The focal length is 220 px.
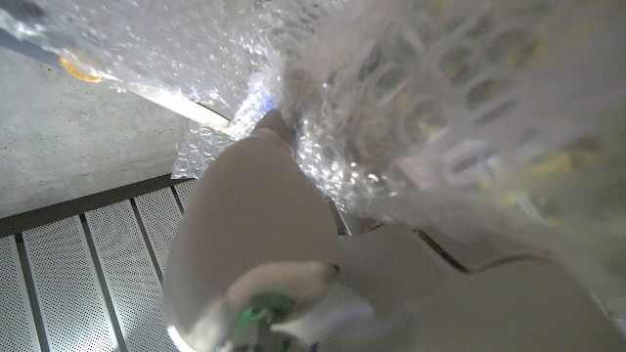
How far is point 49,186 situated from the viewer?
95.8 centimetres

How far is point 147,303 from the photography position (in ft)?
3.439

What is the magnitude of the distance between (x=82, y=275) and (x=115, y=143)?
585mm

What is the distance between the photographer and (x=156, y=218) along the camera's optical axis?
3.994ft

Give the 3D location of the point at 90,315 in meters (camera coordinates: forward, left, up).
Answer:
(0.957, 0.957, -0.542)

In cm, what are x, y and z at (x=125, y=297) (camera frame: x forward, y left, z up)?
(102.7, 86.2, -50.6)

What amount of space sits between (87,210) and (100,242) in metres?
0.169

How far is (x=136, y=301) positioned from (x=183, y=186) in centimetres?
59.1

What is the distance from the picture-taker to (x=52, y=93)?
0.689m

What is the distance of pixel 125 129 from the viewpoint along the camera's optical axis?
0.933 m

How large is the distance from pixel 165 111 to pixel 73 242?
29.00 inches

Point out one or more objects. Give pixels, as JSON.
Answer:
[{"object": "bubble wrap", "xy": [440, 107]}]

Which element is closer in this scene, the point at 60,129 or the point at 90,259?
the point at 60,129

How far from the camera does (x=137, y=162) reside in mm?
1127

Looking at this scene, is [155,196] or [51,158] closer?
[51,158]

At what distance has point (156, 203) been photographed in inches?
49.08

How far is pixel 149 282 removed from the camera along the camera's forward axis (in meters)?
1.086
